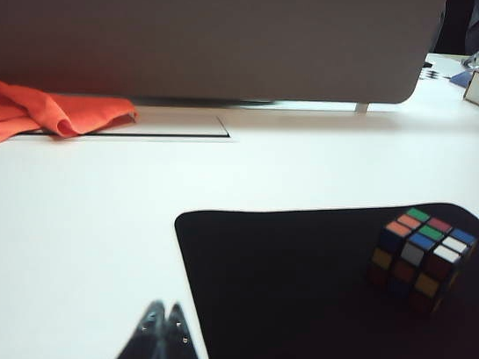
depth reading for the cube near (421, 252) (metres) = 0.317
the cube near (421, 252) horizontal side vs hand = right
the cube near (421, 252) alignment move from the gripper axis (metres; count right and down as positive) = [0.178, 0.139]
